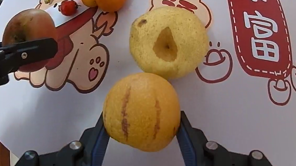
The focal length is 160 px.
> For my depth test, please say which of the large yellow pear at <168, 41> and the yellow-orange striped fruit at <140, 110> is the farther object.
The large yellow pear.
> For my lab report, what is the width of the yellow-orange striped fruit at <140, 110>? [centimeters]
Approx. 5.0 cm.
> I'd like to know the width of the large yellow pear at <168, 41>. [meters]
Approx. 0.067 m.
